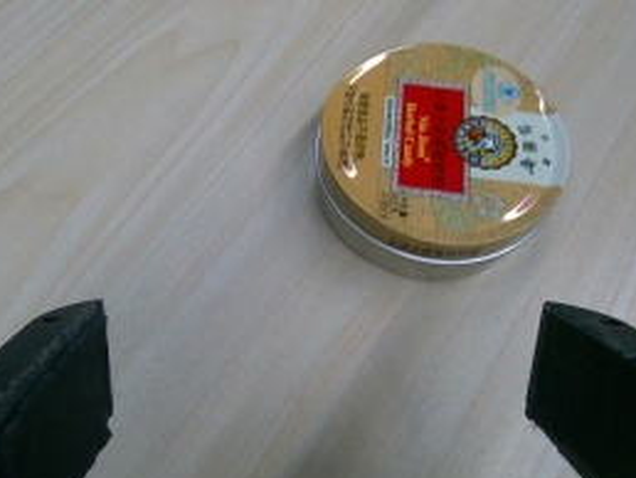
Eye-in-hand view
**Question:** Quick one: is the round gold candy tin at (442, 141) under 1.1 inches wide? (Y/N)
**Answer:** N

